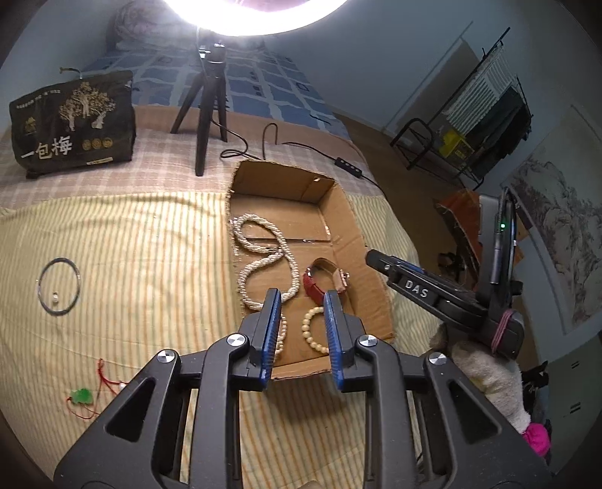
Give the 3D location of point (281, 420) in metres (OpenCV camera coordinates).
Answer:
(-0.021, 0.198, 0.193)

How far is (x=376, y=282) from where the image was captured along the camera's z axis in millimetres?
288

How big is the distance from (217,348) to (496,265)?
0.172m

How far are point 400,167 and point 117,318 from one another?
6.233ft

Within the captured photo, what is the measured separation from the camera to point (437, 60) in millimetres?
1313

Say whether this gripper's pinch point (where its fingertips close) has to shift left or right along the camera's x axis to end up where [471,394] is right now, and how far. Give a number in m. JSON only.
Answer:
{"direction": "right", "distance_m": 0.053}

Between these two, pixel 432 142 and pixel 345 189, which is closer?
pixel 345 189

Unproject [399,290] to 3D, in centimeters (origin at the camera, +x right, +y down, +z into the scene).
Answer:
(7.5, 4.0, 16.3)

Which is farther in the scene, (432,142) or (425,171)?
(425,171)

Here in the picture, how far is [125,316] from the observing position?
18.1 cm

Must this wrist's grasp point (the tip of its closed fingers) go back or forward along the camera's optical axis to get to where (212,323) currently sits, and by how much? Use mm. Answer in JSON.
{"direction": "forward", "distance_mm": 95}

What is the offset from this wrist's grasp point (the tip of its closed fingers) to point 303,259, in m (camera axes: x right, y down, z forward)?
(0.003, -0.005, 0.191)

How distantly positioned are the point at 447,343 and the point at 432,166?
2510 mm

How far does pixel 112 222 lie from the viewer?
22.2 cm

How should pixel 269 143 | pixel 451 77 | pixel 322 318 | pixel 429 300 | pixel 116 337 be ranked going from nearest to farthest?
pixel 429 300 → pixel 116 337 → pixel 322 318 → pixel 269 143 → pixel 451 77

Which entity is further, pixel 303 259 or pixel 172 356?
pixel 303 259

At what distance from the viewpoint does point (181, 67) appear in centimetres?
55.6

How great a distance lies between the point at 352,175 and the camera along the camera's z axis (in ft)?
1.718

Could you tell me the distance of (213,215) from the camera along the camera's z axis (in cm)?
29.8

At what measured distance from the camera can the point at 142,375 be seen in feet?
0.173

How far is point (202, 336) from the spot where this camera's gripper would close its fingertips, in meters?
0.150

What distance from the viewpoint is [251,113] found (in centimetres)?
52.7

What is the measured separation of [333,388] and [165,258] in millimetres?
254

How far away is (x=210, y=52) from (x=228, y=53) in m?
0.798

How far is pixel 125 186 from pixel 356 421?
447 millimetres

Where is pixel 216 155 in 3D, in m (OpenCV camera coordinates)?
(-0.151, -0.145, 0.374)

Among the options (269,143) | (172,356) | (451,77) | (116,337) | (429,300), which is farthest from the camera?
(451,77)
